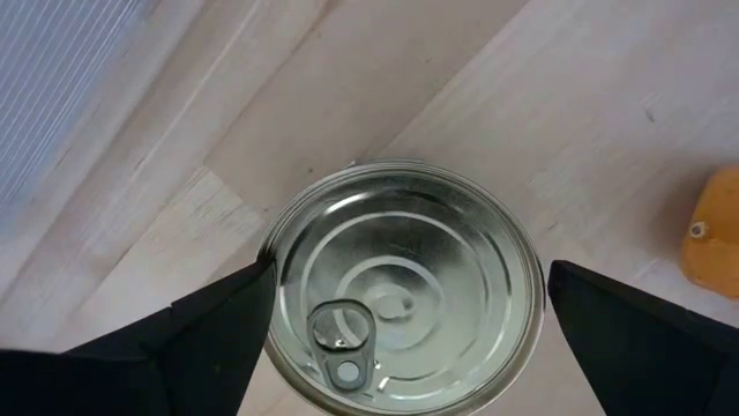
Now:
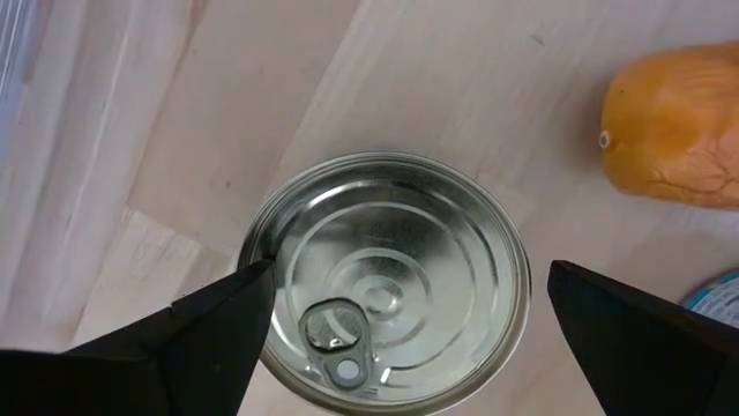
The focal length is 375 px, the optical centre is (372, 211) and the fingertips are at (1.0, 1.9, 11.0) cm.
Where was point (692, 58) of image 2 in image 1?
out of view
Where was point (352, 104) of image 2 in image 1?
[457, 127]
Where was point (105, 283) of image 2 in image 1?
[156, 232]
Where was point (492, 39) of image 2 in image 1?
[608, 102]
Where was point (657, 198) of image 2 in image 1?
[730, 298]
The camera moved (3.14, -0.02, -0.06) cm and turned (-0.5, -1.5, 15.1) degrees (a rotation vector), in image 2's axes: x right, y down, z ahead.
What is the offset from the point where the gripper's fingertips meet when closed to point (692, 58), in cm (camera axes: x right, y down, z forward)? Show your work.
In image 1: out of view, so can't triangulate
Estimated depth: about 9.8 cm
Right of the camera = (x - centre x) * depth / focal length = (692 - 372) * 9.8 / 375 = 8.4 cm
Down from the camera = (y - centre y) * depth / focal length = (58 - 211) * 9.8 / 375 = -4.0 cm
Offset = (right, down, depth) - fingertips = (8.4, -4.0, 9.8) - (1.0, 1.9, 11.0) = (7.4, -5.9, -1.2) cm
Between the fingers? no
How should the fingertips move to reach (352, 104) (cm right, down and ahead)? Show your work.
In image 1: (457, 127)
Lens distortion: small
Without the rotation = (457, 127) rotated by (0.5, 1.5, -15.1) degrees = (442, 102)
Parallax in x = 442 - 352 = 90 px
Pixels from centre = 442 - 372 = 70 px
Depth = (focal length * move right - pixels from centre * move ahead) / parallax = (375 * 3.14 - 70 * (-0.06)) / 90 = (1177.5 - (-4.2)) / 90 = 1181.7 / 90 = 13.1 cm
Right of the camera = (x - centre x) * depth / focal length = (352 - 372) * 13.1 / 375 = -0.7 cm
Down from the camera = (y - centre y) * depth / focal length = (104 - 211) * 13.1 / 375 = -3.7 cm
Offset = (right, down, depth) - fingertips = (-0.7, -3.7, 13.1) - (1.0, 1.9, 11.0) = (-1.7, -5.6, 2.1) cm
Between the fingers? no
